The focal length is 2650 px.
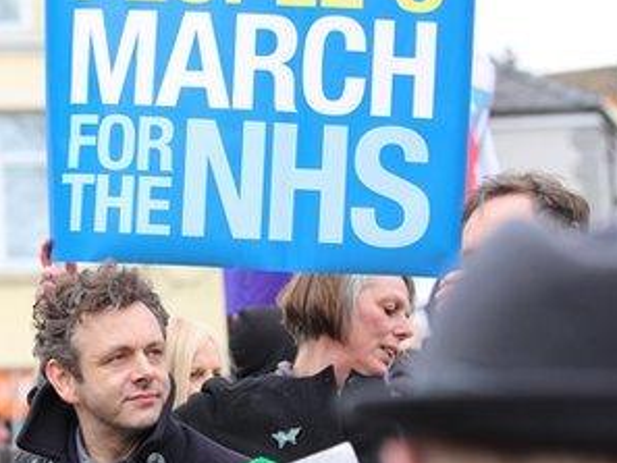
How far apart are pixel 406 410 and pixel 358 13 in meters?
3.58

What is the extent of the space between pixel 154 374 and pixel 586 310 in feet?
11.4

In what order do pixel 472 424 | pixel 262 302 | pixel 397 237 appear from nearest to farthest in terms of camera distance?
pixel 472 424, pixel 397 237, pixel 262 302

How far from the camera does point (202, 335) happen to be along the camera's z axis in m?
7.61

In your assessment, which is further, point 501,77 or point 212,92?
point 501,77

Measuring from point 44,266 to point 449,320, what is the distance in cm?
369

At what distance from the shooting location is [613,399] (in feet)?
7.81

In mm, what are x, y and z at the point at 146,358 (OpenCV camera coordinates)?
(-359, 281, 5856)

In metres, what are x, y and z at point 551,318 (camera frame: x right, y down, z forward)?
(0.22, 0.08, 2.44)

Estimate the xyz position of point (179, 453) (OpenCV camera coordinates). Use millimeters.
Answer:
(-280, 482, 5735)

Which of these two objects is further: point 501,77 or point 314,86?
point 501,77

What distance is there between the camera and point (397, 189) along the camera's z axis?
19.1 ft

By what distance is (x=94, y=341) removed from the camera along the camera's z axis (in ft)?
19.2

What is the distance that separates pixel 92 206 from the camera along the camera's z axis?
5915mm

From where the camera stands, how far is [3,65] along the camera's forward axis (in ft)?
111

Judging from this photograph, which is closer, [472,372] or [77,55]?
[472,372]

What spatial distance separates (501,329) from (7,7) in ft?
107

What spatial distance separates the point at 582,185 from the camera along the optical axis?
3906cm

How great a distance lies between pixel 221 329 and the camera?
104 ft

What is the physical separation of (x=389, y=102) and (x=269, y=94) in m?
0.27

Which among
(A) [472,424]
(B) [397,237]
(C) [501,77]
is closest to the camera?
(A) [472,424]

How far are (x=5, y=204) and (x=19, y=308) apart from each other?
4.56 feet

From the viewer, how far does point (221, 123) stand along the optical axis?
5945 millimetres
